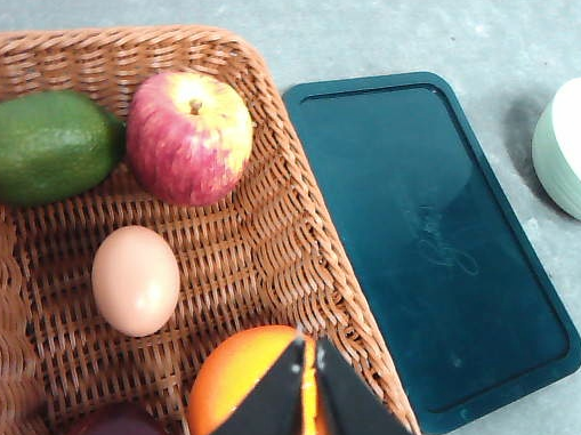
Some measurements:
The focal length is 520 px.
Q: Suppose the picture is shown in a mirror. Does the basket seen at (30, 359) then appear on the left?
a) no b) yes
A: a) no
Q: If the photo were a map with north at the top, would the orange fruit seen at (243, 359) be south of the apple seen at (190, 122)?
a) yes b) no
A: a) yes
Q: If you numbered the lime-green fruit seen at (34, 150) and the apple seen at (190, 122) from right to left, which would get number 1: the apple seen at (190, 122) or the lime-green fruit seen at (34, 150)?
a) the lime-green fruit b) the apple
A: b) the apple
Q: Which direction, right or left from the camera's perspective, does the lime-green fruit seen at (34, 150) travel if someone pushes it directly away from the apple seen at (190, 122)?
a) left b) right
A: a) left
